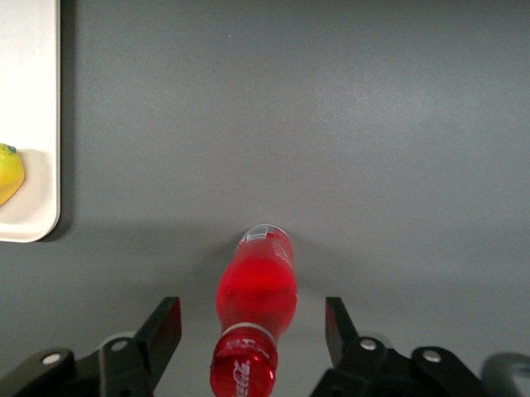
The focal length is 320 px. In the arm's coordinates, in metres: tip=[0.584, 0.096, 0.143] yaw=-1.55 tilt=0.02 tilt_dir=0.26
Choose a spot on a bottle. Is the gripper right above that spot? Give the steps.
Bottle: pixel (252, 318)
Where the gripper would land: (248, 308)
Offset right in the image: about 0.002 m
Offset up in the image: about -0.003 m
Image right, in the arm's axes = (cos(yaw), sin(yaw)) = (cos(-1.55), sin(-1.55)) = (0.021, -1.000)
Image up, in the arm's axes = (-sin(yaw), cos(yaw)) = (1.000, 0.021)
Move = offset right * image right + offset up * image up = 0.002 * (0.021, -1.000) + (-0.003) * (1.000, 0.021) = (-0.003, -0.002) m
Target = tip + move = (0.584, 0.096) + (-0.003, -0.002) = (0.581, 0.094) m
Distance to move = sqrt((-0.003)^2 + (-0.002)^2) = 0.004 m
Lined up (within 0.02 m)? 0.004 < 0.02, so yes
